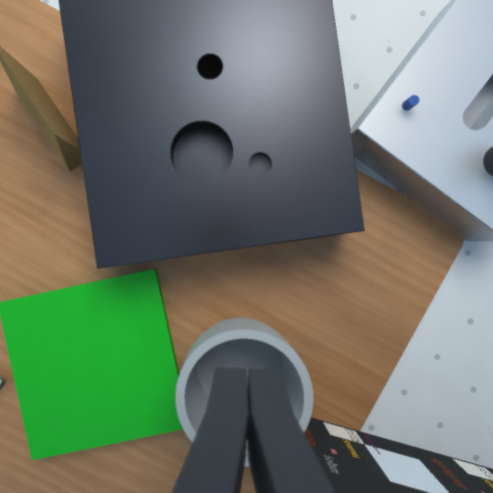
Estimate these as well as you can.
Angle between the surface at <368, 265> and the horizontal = 0 deg
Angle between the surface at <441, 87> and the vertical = 90 deg
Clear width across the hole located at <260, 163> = 1.2 cm
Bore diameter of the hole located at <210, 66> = 1.3 cm
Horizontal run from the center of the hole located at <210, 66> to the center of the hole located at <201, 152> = 4.3 cm
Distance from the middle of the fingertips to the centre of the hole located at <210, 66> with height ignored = 13.4 cm
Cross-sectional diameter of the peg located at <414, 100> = 0.5 cm
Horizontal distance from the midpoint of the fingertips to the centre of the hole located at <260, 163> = 8.5 cm
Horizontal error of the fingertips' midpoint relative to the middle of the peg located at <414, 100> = 14.5 cm
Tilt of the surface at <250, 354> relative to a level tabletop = 0 deg
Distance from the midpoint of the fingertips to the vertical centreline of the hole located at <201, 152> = 9.2 cm
